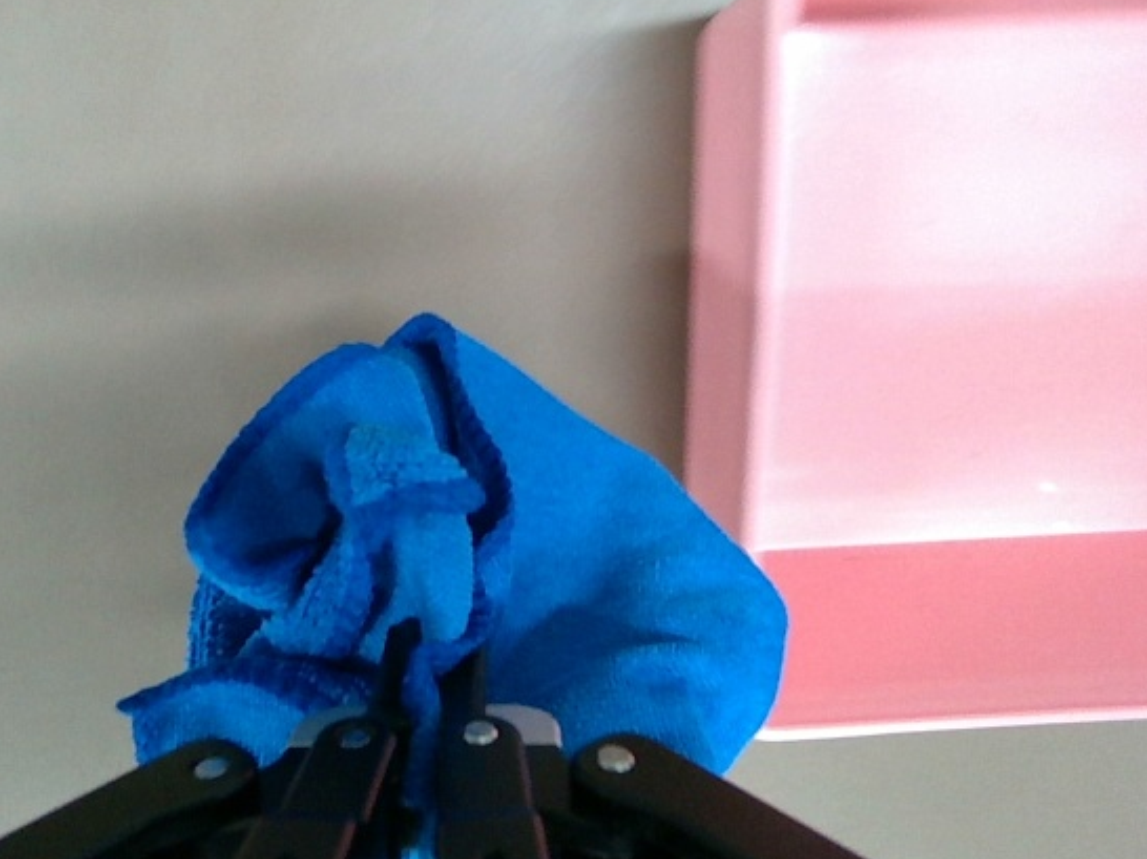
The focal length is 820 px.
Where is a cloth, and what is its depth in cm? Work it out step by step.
Pixel: (412, 479)
Edges: (187, 523), (785, 616)
Apparent size = sqrt((785 - 187)^2 + (616 - 523)^2) = 605 px
Real size: about 13.4 cm
Depth = focal length * real size / apparent size = 820 * 13.4 / 605 = 18.2 cm
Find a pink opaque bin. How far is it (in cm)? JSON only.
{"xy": [921, 421], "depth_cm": 33.8}
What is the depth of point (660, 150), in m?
0.304
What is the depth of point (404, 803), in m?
0.119
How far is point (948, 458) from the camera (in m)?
0.344
